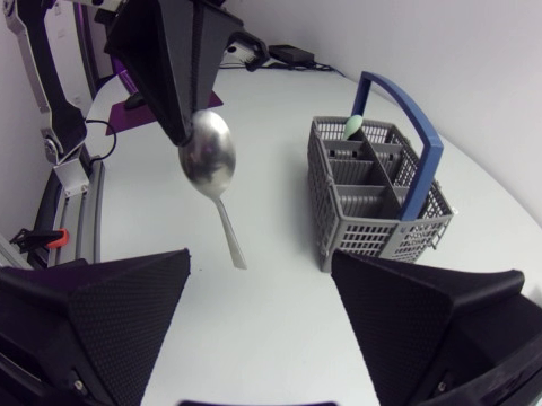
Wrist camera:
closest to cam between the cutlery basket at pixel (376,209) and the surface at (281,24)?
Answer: the cutlery basket at pixel (376,209)
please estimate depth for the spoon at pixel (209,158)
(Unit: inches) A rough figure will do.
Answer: 5 inches
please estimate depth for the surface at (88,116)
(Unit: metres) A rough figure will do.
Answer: 0.68 metres
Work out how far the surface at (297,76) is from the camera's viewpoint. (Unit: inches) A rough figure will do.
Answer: 35 inches
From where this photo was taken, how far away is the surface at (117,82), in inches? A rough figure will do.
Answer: 37 inches
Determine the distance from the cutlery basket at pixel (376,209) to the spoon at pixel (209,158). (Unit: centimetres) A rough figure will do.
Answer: 25 centimetres
